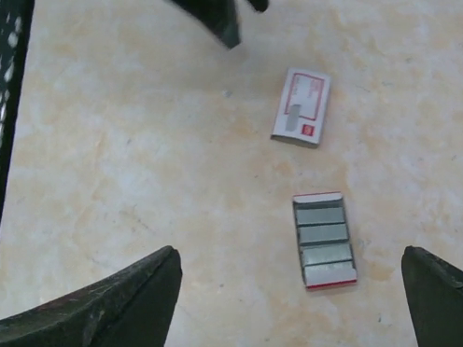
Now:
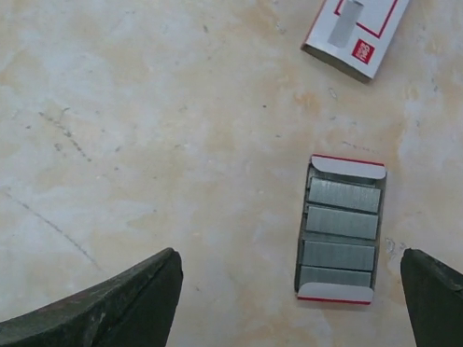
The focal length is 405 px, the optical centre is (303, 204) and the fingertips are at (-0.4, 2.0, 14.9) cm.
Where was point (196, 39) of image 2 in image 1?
[205, 148]
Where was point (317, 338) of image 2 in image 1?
[329, 316]
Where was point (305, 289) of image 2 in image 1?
[310, 280]
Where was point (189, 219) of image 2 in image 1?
[224, 256]
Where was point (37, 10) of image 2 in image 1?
[110, 154]
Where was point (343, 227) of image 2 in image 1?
[325, 235]
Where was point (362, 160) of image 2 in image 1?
[325, 192]
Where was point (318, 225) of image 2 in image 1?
[308, 238]
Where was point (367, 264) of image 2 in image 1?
[347, 256]
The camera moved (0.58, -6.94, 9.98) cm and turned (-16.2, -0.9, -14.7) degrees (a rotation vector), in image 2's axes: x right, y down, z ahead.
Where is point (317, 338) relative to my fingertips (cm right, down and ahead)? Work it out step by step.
Match in image 1: (329, 316)
Lens distortion: small
Without the rotation = (329, 316) rotated by (16.2, 0.9, 14.7) degrees = (320, 204)
Disparity in y = 204 − 338 = -134 px
Pixels from centre = 204 − 204 = 0 px
Depth = (focal length × move down − pixels from centre × move ahead) ÷ disparity = (405 × (-6.94) − 0 × 9.98) ÷ (-134) = (-2810.7 − 0) ÷ (-134) = -2810.7 ÷ (-134) = 21.0 cm
Right of the camera = (x − centre x) × depth ÷ focal length = (317 − 303) × 21.0 ÷ 405 = 0.7 cm
Down from the camera = (y − centre y) × depth ÷ focal length = (338 − 204) × 21.0 ÷ 405 = 6.9 cm
From the fingertips = (right, down, depth) − fingertips = (0.7, 6.9, 21.0) − (-0.4, 2.0, 14.9) = (1.1, 4.9, 6.1) cm
Would the fingertips close on that exact spot? no
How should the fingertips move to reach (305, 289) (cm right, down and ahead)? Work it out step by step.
Match in image 1: (310, 280)
Lens distortion: small
Without the rotation = (310, 280) rotated by (16.2, 0.9, 14.7) degrees = (312, 166)
Disparity in y = 166 − 289 = -123 px
Pixels from centre = 166 − 204 = -38 px
Depth = (focal length × move down − pixels from centre × move ahead) ÷ disparity = (405 × (-6.94) − (-38) × 9.98) ÷ (-123) = (-2810.7 − (-379.24)) ÷ (-123) = -2431.46 ÷ (-123) = 19.8 cm
Right of the camera = (x − centre x) × depth ÷ focal length = (305 − 303) × 19.8 ÷ 405 = 0.1 cm
Down from the camera = (y − centre y) × depth ÷ focal length = (289 − 204) × 19.8 ÷ 405 = 4.2 cm
From the fingertips = (right, down, depth) − fingertips = (0.1, 4.2, 19.8) − (-0.4, 2.0, 14.9) = (0.5, 2.2, 4.9) cm
Would the fingertips close on that exact spot? no
